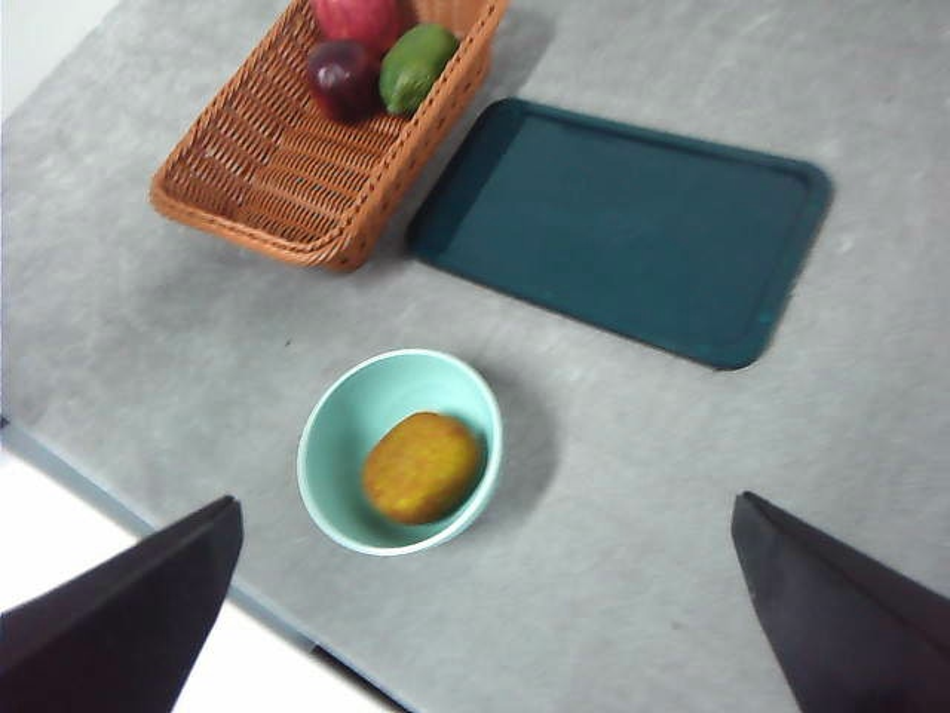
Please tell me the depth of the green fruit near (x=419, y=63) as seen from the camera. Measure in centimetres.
50.6 cm

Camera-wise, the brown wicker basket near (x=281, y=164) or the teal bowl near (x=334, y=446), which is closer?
the teal bowl

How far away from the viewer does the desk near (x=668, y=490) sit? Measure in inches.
15.1 in

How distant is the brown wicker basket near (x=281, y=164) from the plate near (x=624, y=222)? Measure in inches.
11.6 in

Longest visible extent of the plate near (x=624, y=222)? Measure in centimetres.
26.8 cm

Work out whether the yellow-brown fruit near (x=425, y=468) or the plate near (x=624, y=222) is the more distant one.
the plate

